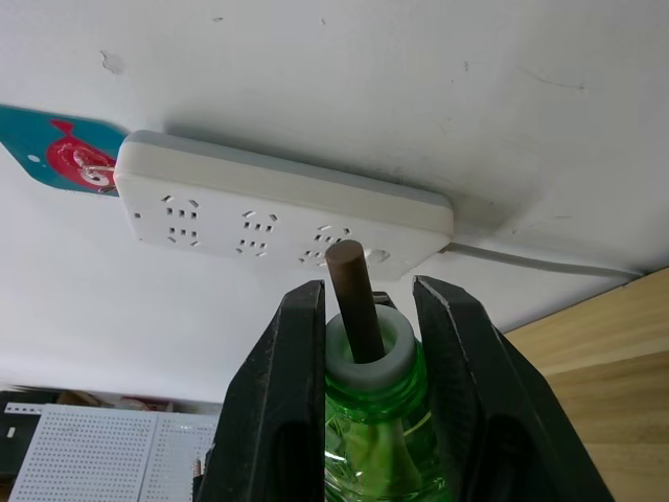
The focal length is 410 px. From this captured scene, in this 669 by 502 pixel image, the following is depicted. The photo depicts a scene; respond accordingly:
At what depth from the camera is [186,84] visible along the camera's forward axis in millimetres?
154

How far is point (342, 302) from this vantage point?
8.0cm

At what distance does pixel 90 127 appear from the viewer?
0.579ft

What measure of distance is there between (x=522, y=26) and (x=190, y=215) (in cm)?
14.7

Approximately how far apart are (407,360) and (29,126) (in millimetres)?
190

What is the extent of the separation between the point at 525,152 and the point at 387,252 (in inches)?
3.12

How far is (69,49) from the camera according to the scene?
13.9 centimetres

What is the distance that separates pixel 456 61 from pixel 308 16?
1.96 inches

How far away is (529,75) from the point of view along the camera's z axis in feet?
0.447

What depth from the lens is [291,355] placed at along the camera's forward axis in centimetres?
7.1

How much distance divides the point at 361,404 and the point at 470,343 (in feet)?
0.084

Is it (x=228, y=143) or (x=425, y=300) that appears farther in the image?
(x=228, y=143)

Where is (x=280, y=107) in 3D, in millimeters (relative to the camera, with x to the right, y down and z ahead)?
(-22, -57, 163)

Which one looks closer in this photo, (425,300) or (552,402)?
(552,402)

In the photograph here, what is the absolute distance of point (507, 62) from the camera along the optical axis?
0.132m

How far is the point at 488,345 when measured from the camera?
0.069 metres

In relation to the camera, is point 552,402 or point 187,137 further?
point 187,137

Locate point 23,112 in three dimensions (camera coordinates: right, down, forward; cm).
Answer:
(-13.0, -5.7, 16.8)

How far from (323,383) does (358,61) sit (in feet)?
0.363

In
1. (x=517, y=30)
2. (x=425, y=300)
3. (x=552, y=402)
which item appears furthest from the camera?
(x=517, y=30)

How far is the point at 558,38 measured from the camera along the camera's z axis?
0.122 m

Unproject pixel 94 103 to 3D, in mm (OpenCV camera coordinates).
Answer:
(-97, -59, 164)

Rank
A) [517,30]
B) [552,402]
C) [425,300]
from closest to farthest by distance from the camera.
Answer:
[552,402] < [425,300] < [517,30]
